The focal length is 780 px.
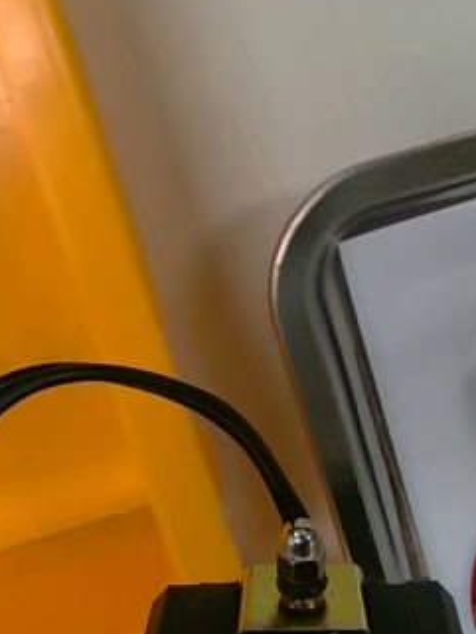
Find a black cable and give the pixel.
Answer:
(89, 376)

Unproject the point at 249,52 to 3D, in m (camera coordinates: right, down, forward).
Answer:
(0.004, -0.084, 0.241)

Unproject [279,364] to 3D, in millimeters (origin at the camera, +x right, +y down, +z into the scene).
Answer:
(15, 16, 268)

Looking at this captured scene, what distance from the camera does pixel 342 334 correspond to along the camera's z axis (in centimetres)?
25.7

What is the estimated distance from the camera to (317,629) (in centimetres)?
9.4

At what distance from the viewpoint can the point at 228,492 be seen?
279 mm

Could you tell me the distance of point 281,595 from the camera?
0.325 feet

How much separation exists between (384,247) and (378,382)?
4.7cm

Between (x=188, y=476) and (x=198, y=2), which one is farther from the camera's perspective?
(x=198, y=2)

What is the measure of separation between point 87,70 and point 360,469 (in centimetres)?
15.1

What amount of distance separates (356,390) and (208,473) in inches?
2.92

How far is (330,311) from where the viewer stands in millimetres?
253

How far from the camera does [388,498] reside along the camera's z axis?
273 mm

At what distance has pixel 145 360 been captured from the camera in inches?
7.69

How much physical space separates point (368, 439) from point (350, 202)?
0.283ft

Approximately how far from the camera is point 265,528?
283 millimetres

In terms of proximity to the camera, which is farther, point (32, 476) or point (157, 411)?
point (32, 476)

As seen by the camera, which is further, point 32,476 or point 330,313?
point 32,476
